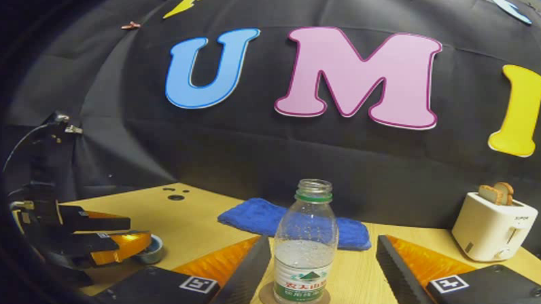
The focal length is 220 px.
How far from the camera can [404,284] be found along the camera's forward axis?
2.80 inches

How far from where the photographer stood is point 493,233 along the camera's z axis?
0.271 meters

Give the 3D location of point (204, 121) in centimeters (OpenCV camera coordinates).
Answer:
(-21.2, -11.2, 68.6)

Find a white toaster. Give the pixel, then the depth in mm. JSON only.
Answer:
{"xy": [493, 227], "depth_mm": 275}

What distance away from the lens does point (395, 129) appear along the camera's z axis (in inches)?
19.11

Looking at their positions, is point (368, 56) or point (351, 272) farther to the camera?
point (368, 56)

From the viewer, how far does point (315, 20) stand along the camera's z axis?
21.60 inches

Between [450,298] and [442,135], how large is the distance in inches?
21.80

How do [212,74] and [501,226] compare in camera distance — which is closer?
[501,226]

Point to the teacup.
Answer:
[151,248]

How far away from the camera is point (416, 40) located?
43.9 centimetres

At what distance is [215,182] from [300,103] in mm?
382

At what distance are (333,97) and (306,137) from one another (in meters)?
0.137

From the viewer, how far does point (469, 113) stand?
1.345ft

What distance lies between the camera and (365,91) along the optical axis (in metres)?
0.502

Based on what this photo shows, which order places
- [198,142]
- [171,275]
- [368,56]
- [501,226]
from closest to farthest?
[171,275], [501,226], [368,56], [198,142]

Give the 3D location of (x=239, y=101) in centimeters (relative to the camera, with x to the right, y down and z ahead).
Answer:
(-9.5, -17.0, 64.7)

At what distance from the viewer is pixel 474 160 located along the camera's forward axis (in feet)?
1.363

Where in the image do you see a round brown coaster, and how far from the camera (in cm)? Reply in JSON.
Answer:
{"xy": [268, 297], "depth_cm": 25.3}

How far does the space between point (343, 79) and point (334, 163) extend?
0.808 feet
